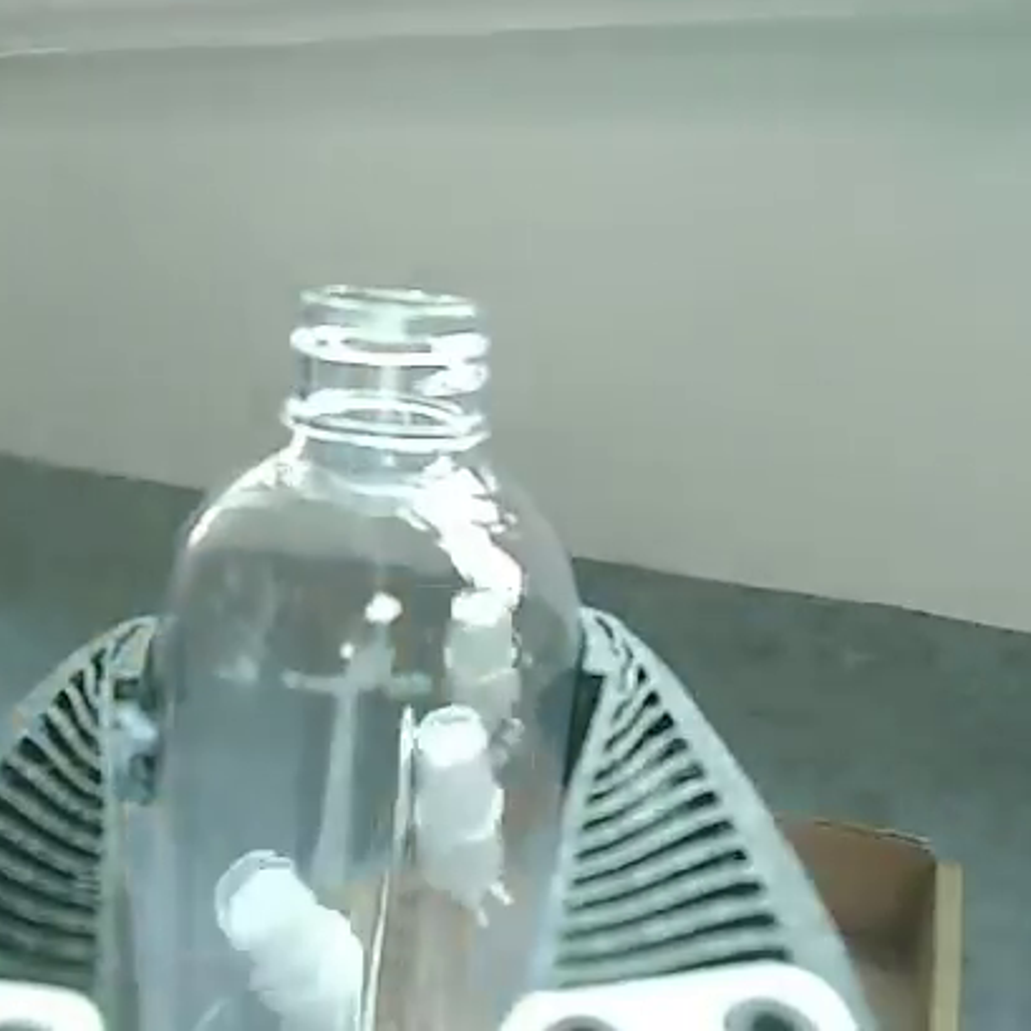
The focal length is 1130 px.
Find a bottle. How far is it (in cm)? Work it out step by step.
Position in the image: (361, 676)
Edges: (156, 647), (569, 691)
Apparent size = √((569 − 156)² + (691 − 647)²) = 415 px
True size ≈ 4.3 cm
Depth = focal length × true size / apparent size = 1130 × 4.3 / 415 = 11.7 cm
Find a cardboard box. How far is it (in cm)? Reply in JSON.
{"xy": [893, 898], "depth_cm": 32.9}
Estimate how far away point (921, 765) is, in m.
0.395
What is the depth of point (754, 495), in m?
0.471
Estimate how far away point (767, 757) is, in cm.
40.9
